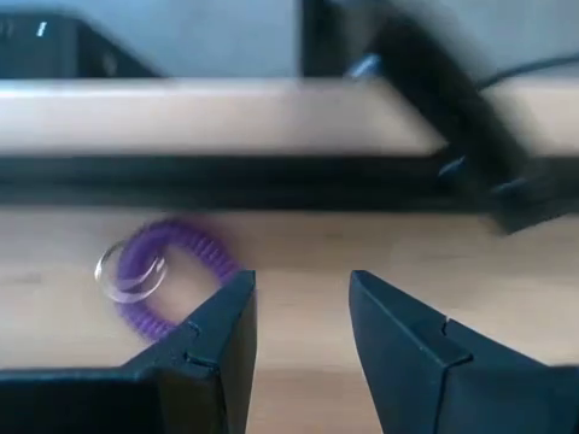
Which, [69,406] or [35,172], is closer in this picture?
[69,406]

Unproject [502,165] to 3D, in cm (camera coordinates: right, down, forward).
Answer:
(6.2, -1.5, 11.6)

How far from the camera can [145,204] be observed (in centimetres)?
14.2

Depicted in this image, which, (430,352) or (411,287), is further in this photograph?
(411,287)

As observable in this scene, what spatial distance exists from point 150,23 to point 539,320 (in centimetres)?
18.0

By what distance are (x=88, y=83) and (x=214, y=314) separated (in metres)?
0.112

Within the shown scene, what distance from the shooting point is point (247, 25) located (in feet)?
0.455

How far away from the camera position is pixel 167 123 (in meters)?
0.133

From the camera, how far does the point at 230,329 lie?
0.069 meters

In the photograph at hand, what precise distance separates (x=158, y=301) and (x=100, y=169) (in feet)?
0.179

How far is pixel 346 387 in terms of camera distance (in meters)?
0.151

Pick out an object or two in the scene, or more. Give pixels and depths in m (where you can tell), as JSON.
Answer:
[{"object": "purple coil ring", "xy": [169, 283]}, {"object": "dark frame rail", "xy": [240, 181], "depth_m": 0.134}]

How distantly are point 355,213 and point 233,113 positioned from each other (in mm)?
56

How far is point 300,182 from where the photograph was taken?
0.436 ft

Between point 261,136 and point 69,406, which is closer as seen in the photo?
point 69,406

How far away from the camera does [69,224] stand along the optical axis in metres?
0.148

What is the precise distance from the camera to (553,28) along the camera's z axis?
0.136m

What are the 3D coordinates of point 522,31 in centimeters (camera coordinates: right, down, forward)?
(8.0, -6.3, 13.6)
